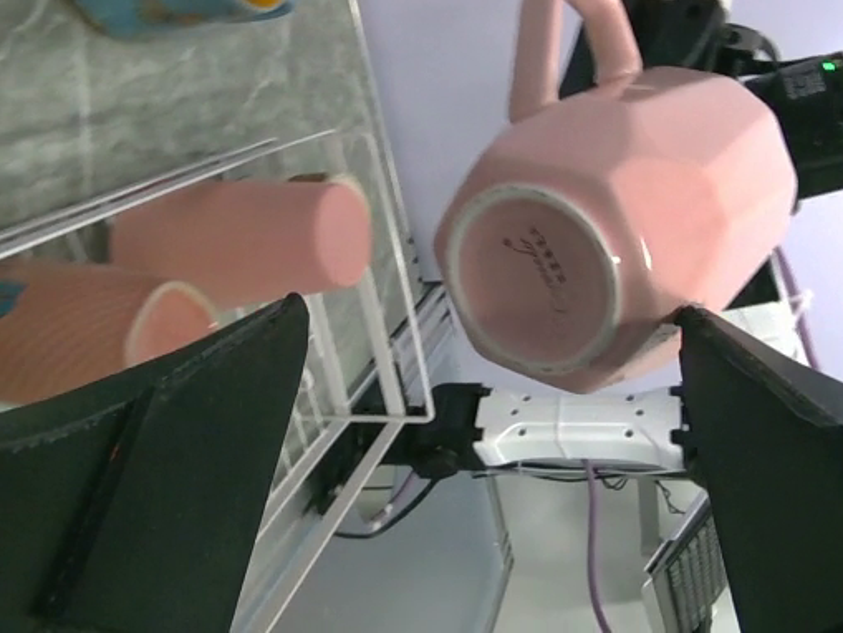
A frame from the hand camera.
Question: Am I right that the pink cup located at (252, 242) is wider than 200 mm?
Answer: no

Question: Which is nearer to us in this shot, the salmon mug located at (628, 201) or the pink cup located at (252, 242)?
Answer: The salmon mug, it seems.

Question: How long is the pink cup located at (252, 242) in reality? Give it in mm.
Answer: around 147 mm

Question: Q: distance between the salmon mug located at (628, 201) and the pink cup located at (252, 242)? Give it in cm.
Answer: Somewhere around 27.1 cm.

